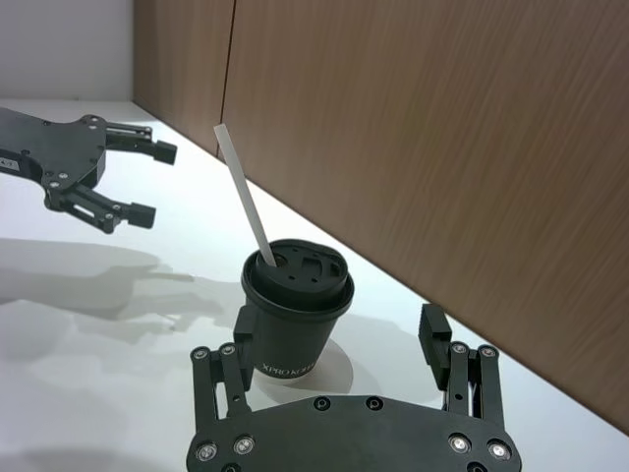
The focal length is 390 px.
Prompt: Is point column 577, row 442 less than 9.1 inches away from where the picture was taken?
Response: No.

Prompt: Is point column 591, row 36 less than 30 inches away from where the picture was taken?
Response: Yes.

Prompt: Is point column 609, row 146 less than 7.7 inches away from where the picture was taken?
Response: No.

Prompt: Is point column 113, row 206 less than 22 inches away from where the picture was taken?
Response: Yes.

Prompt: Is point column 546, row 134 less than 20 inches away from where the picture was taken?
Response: Yes.

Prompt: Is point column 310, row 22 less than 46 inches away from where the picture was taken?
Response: Yes.

